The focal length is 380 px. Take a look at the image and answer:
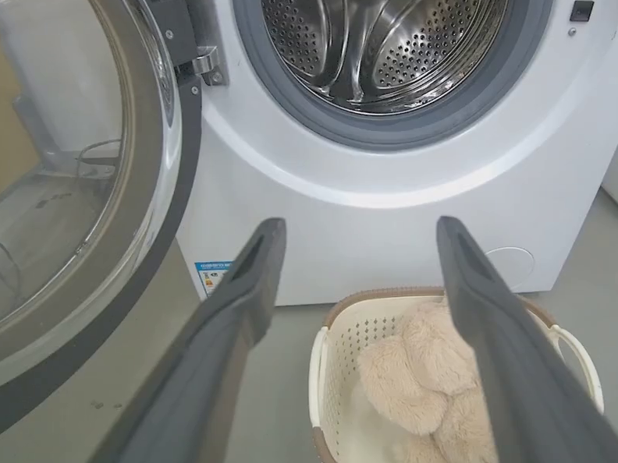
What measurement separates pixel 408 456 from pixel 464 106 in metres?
0.43

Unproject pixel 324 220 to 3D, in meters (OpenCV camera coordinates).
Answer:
(0.022, -0.016, 0.549)

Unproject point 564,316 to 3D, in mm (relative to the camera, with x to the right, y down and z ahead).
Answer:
(447, 153, 622)

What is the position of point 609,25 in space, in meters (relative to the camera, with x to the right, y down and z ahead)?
(0.330, -0.229, 0.359)

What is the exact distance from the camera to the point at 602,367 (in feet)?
1.77

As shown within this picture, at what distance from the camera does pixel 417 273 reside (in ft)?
2.00

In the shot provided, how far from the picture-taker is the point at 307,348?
0.64 m

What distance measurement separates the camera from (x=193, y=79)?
1.305 ft

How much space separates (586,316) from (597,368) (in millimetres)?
106

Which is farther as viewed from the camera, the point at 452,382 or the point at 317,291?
the point at 317,291

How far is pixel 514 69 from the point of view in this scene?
1.343 ft

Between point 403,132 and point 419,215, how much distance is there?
125mm

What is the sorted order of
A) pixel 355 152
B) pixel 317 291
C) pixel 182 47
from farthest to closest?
pixel 317 291 → pixel 355 152 → pixel 182 47

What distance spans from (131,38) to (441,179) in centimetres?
38.6

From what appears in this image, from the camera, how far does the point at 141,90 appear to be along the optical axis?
12.99 inches

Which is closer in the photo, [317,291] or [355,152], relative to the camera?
[355,152]

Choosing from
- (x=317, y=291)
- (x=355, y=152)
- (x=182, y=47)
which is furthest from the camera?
(x=317, y=291)

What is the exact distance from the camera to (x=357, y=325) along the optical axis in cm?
52.1

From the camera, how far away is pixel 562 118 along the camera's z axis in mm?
426

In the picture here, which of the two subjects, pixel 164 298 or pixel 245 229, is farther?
pixel 164 298

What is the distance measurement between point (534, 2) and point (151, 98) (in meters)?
0.40

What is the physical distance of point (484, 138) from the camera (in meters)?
0.47

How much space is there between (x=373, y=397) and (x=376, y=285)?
0.20 metres
